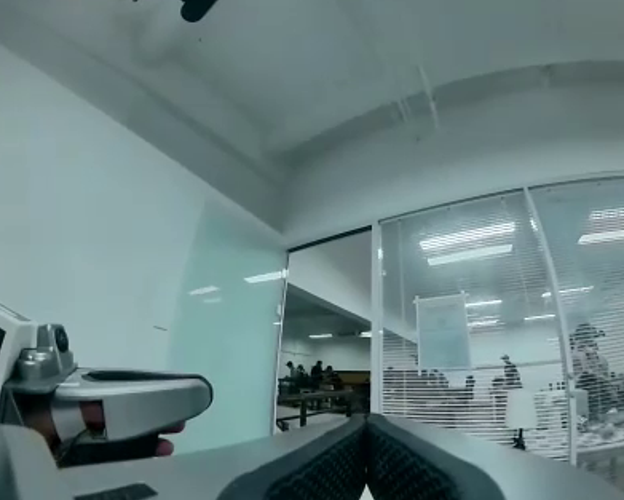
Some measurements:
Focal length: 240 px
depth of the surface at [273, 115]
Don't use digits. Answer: Seven feet
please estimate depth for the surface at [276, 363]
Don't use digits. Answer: Six feet
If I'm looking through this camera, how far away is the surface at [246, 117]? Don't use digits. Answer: Seven feet
